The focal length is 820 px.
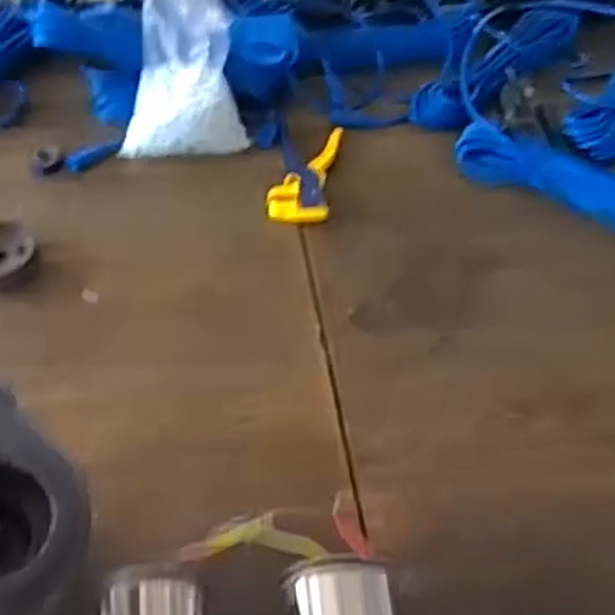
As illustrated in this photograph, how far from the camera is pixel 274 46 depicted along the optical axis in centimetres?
106.4

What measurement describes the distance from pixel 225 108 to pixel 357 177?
193 mm

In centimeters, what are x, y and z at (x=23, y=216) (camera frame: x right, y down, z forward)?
(-33.7, -10.7, 94.0)

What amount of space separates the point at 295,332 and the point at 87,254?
10.09 inches

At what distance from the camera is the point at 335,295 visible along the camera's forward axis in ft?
3.043

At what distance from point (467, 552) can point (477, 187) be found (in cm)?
48.2

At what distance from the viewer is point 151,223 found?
979mm

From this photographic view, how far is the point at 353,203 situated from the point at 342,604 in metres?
0.519

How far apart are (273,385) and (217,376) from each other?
0.195 ft

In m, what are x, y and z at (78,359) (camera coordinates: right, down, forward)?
(-0.242, 0.055, 0.854)

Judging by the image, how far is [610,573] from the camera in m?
0.799

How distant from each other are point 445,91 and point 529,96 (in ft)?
0.455

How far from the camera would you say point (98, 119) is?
3.539 ft

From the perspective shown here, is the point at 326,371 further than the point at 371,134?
No

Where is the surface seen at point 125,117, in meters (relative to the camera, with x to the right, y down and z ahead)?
(-0.247, -0.258, 1.079)

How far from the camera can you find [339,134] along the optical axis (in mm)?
1099

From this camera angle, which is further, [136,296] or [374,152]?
[374,152]

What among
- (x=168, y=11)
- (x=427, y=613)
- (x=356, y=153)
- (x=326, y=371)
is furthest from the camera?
(x=356, y=153)

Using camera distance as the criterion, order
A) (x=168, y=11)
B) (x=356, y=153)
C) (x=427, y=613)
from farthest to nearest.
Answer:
(x=356, y=153) > (x=168, y=11) > (x=427, y=613)

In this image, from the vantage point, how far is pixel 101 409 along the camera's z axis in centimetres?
83.6

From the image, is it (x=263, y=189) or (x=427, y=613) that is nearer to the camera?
(x=427, y=613)

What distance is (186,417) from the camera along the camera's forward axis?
856mm

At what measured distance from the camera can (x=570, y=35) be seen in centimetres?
125.6
